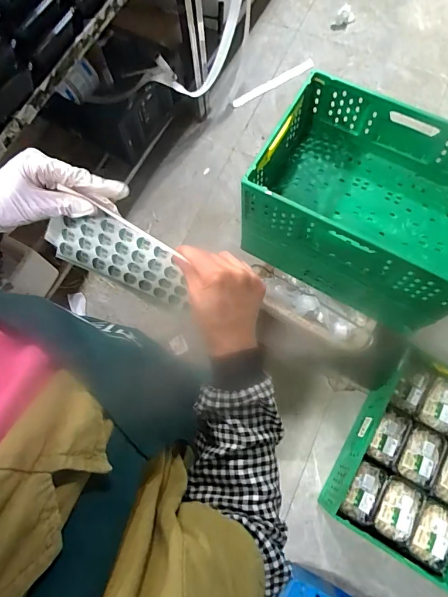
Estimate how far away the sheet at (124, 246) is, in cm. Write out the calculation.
Endpoints: (48, 222), (186, 286)
Real size ~ 18.0 cm
Apparent size = sqrt((186 - 48)**2 + (286 - 222)**2) = 152 px
Focal length ~ 390 px
Depth = focal length * real size / apparent size = 390 * 18.0 / 152 = 46.2 cm
